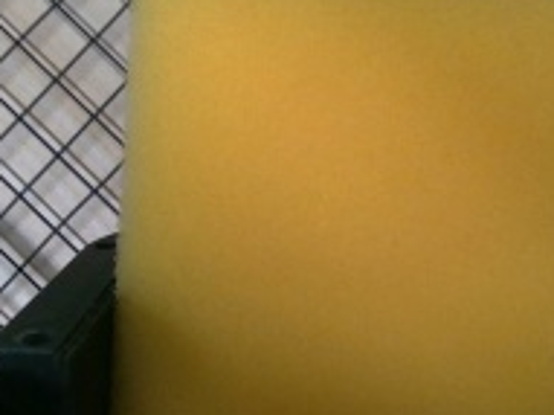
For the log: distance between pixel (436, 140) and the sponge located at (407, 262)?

0.5 inches

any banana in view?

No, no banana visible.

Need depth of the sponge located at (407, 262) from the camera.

2.7 inches

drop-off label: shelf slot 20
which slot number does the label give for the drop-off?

The label gives slot 20.

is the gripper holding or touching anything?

It looks to be up against a large yellow, foam-like object, though contact isn't certain from this view.

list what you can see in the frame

A big yellow foam-like surface, a black wire grid, and a dark gripper part at the lower left.

